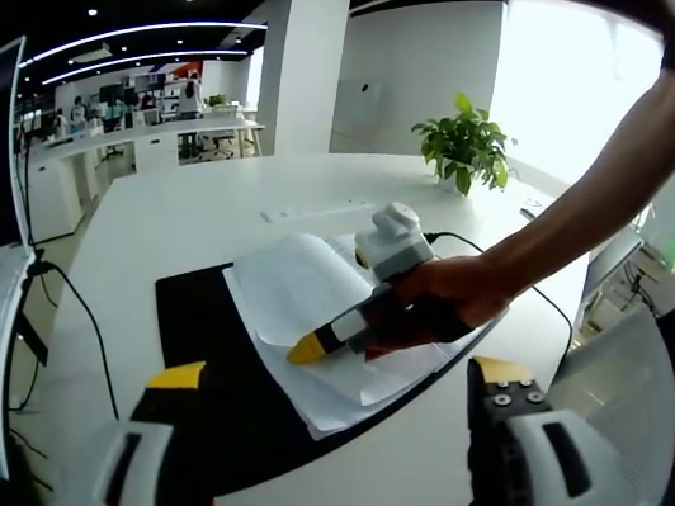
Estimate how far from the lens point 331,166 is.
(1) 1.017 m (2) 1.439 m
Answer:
1
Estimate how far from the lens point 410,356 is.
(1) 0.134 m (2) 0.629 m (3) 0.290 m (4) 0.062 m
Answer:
3
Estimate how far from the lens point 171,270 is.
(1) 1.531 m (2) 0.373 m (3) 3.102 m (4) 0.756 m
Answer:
2
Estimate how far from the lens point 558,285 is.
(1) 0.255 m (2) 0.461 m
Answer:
2
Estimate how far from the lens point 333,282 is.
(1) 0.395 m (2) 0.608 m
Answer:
1
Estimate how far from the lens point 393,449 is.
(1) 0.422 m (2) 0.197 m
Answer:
2
